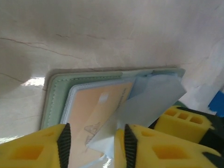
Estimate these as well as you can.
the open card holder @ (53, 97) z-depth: 11 centimetres.
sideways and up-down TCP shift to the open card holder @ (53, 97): Left: 3 centimetres, up: 0 centimetres.
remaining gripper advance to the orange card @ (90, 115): 4 centimetres.
